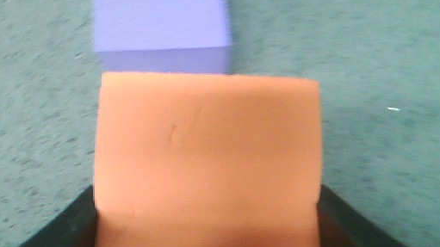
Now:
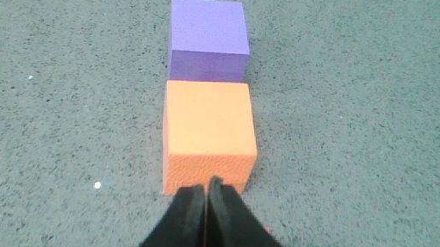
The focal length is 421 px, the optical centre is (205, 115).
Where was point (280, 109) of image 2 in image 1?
hidden
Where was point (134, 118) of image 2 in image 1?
[73, 138]
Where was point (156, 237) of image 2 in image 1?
on the gripper
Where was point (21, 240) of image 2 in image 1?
out of view
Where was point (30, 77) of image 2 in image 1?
out of view
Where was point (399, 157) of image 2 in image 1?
out of view
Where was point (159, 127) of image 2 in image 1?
hidden
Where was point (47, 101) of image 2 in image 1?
out of view
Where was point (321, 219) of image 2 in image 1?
out of view
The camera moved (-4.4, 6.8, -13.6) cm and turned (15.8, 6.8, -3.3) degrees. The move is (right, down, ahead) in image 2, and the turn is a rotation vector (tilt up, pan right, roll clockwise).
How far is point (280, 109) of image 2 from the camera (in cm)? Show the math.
In image 1: hidden, so can't triangulate
Estimated depth ≈ 37.7 cm
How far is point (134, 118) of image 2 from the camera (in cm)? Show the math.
In image 1: (73, 138)
Lens distortion: small
Without the rotation = (73, 138) rotated by (-15.8, -6.8, 3.3) degrees = (2, 253)
Disparity in y = 253 - 118 = 135 px
Pixels from centre = 253 - 115 = 138 px
Depth = (focal length · move down - pixels from centre · move ahead) / disparity = (421 · 6.8 - 138 · (-13.6)) / 135 = (2862.8 - (-1876.8)) / 135 = 4739.6 / 135 = 35.1 cm
